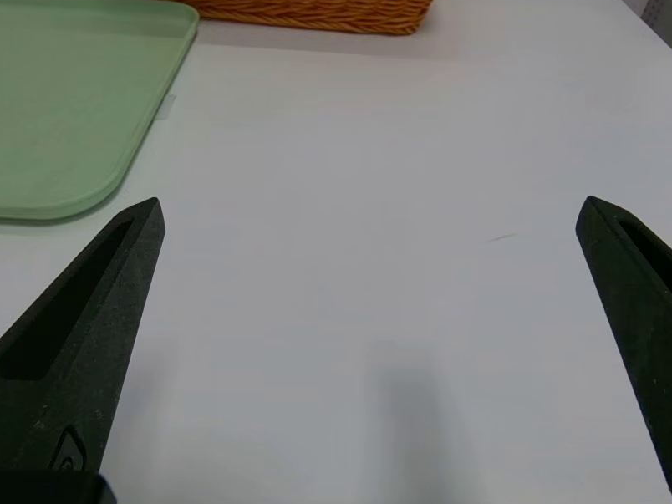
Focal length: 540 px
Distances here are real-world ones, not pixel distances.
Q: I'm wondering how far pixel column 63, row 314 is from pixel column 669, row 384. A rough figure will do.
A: 10 centimeters
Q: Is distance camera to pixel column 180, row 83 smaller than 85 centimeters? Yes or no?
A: yes
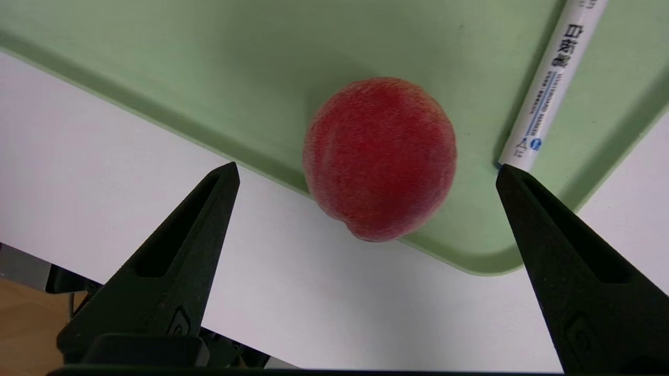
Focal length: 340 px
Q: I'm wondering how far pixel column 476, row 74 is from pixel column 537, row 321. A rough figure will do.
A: 18 centimeters
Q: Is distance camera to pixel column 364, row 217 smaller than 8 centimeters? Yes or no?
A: no
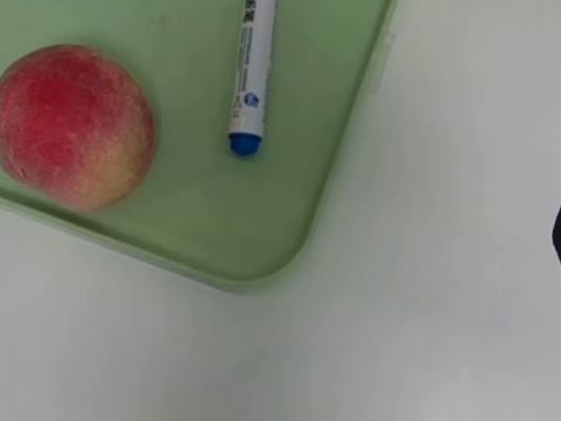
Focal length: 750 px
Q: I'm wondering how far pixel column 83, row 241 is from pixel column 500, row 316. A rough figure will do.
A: 20 centimeters
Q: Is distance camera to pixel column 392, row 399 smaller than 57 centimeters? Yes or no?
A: yes
